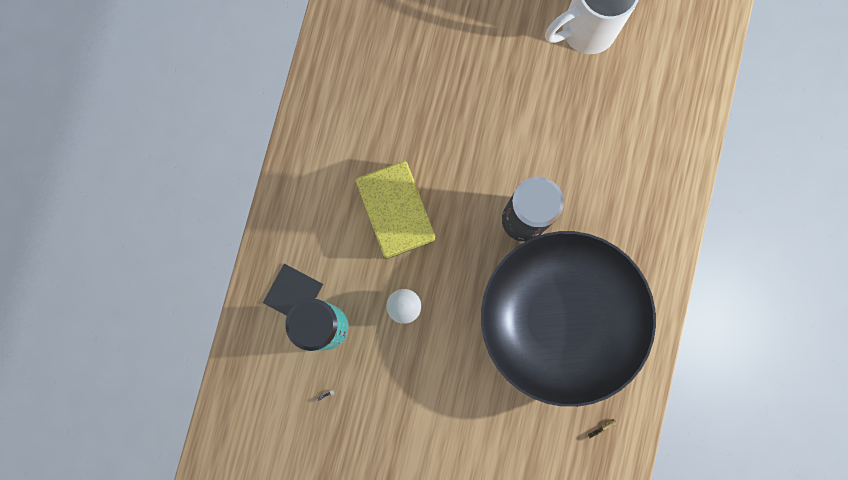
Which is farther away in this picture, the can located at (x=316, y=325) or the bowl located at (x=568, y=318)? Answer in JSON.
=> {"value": "bowl"}
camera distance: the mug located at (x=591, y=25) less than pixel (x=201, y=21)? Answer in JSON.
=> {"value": true}
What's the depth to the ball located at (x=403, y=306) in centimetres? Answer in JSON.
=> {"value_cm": 95.3}
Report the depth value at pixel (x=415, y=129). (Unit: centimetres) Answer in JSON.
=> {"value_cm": 101.9}
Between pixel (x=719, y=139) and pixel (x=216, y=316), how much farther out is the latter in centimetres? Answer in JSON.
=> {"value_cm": 85.8}
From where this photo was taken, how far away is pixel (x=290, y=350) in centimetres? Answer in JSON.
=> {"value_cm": 98.7}
